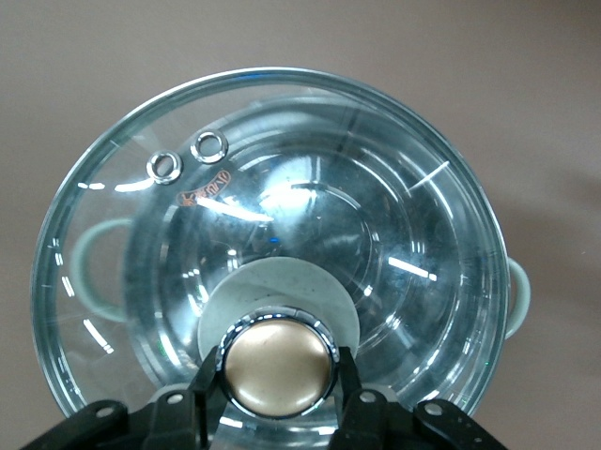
The spot at (450,234) lies at roughly 21.9 centimetres from the camera.
Between the spot at (28,372) and the spot at (117,316), the one that comes first in depth is the spot at (117,316).
Comparing how far the spot at (481,286) and the spot at (272,37) are from the camera, the farther is the spot at (272,37).
Relative to the camera, the spot at (419,292) is deeper than the spot at (220,328) by 6.8 centimetres.
The distance separating the spot at (220,328) and the spot at (419,292) is roughly 13.2 centimetres.
